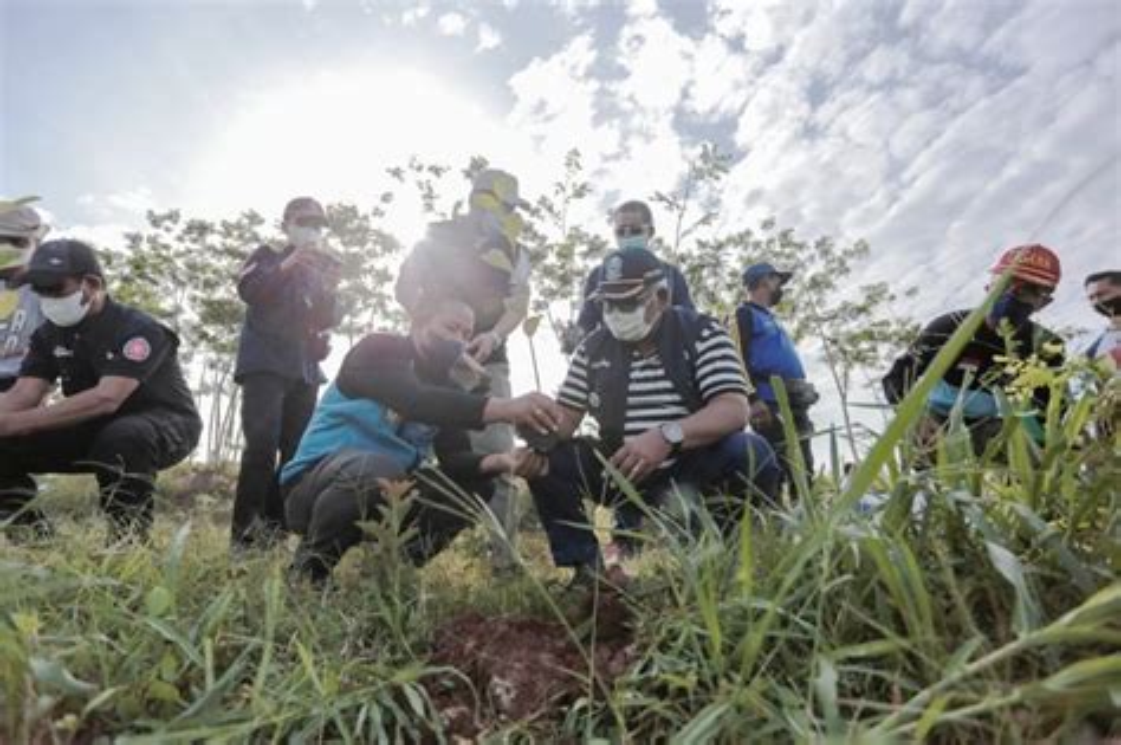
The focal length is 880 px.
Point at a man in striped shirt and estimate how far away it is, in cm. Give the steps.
Position in the image: (649, 412)
Opposite edges: (592, 571), (663, 266)
Span in the image = sqrt((663 - 592)^2 + (571 - 266)^2) = 313 px
True span ≈ 101.7 cm
Depth = focal length * true span / span in the image = 880 * 101.7 / 313 = 285.9 cm
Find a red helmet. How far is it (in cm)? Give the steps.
Position in the image: (1029, 263)
Opposite edges: (996, 261), (1060, 268)
Span in the image = sqrt((1060 - 996)^2 + (268 - 261)^2) = 64 px
True span ≈ 22.7 cm
Depth = focal length * true span / span in the image = 880 * 22.7 / 64 = 312.1 cm
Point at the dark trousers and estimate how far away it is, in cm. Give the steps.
Position in the image: (689, 474)
Opposite edges: (538, 509), (776, 464)
Span in the image = sqrt((776 - 538)^2 + (509 - 464)^2) = 242 px
True span ≈ 74.7 cm
Depth = focal length * true span / span in the image = 880 * 74.7 / 242 = 271.6 cm
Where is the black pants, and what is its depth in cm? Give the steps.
Position in the image: (365, 500)
Opposite edges: (287, 514), (488, 497)
Span in the image = sqrt((488 - 287)^2 + (514 - 497)^2) = 202 px
True span ≈ 56.0 cm
Depth = focal length * true span / span in the image = 880 * 56.0 / 202 = 244.0 cm
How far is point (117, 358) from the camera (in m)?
3.253
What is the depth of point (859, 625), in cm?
143.5
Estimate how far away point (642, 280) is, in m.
2.904
